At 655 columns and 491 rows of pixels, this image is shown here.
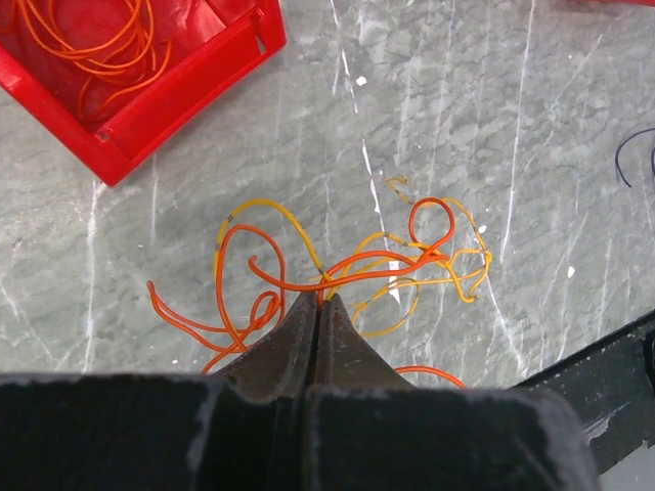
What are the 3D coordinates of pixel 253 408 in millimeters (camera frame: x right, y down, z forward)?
(-7, 15, 41)

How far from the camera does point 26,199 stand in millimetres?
223

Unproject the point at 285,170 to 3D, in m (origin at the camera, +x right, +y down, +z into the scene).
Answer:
(-0.026, -0.046, 0.273)

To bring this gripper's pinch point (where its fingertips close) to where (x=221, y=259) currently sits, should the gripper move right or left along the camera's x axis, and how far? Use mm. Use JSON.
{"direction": "left", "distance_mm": 60}

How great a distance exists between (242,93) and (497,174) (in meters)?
0.201

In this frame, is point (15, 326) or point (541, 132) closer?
point (15, 326)

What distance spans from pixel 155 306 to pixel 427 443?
0.241 m

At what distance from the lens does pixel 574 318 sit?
379 mm

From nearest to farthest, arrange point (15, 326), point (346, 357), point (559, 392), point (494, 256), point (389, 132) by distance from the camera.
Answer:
point (346, 357)
point (15, 326)
point (389, 132)
point (494, 256)
point (559, 392)

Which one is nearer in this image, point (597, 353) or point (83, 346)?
point (83, 346)

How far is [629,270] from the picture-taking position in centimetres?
40.6

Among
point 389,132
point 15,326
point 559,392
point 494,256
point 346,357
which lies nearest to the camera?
point 346,357

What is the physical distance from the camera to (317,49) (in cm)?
27.8

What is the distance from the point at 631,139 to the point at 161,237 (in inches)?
16.34

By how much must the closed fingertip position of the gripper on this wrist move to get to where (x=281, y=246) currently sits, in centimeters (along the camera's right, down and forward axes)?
(-2.7, -1.8, 12.5)

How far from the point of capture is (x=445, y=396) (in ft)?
0.109

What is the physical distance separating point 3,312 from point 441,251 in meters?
0.265

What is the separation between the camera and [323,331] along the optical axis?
10.5cm

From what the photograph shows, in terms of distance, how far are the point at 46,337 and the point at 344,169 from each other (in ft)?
0.630

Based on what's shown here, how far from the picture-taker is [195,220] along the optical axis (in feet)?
0.835

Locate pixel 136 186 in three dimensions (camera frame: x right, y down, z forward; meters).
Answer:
(-0.103, -0.032, 0.242)

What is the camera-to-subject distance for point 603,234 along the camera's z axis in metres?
0.388

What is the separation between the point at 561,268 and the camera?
1.212 ft

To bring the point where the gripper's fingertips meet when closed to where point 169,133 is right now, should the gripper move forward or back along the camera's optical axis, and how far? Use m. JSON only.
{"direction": "forward", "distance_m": 0.068}

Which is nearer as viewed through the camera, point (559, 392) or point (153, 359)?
point (153, 359)

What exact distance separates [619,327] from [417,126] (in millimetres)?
283

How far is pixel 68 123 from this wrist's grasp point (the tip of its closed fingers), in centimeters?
12.3
